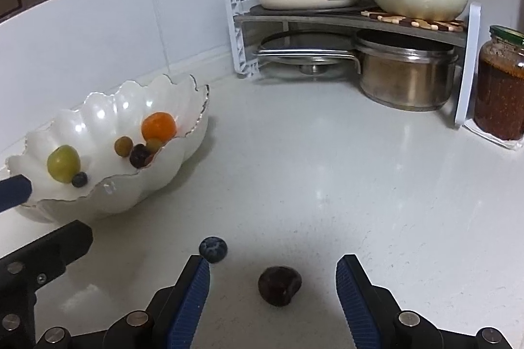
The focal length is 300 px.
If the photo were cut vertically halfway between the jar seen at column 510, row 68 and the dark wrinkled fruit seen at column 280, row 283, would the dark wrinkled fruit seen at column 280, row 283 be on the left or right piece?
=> Left
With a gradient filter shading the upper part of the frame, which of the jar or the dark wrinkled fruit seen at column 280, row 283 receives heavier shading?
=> The jar
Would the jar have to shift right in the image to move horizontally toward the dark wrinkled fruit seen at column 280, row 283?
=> No
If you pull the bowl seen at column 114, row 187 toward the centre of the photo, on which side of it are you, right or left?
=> Right
